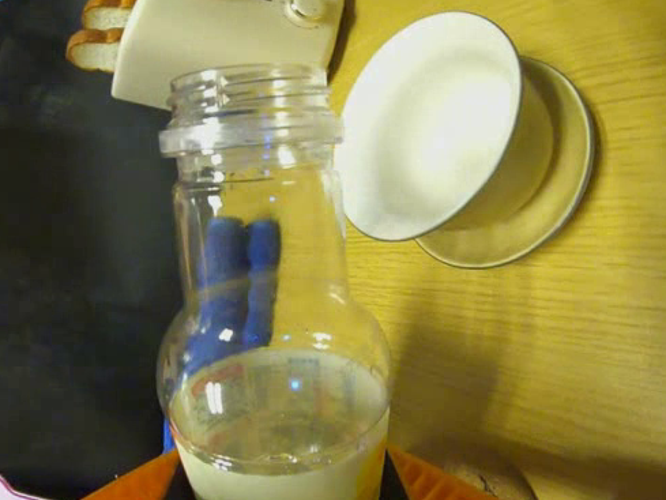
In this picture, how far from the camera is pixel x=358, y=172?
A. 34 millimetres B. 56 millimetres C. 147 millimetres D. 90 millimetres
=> C
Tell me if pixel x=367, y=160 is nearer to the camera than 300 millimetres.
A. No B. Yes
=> B
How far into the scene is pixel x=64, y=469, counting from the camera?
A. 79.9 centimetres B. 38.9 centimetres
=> B
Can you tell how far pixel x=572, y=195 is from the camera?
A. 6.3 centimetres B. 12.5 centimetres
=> B
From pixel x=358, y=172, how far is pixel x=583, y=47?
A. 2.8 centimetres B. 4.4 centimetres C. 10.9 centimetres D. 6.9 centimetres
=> C
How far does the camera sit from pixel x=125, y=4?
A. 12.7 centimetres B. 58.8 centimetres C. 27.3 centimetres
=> C
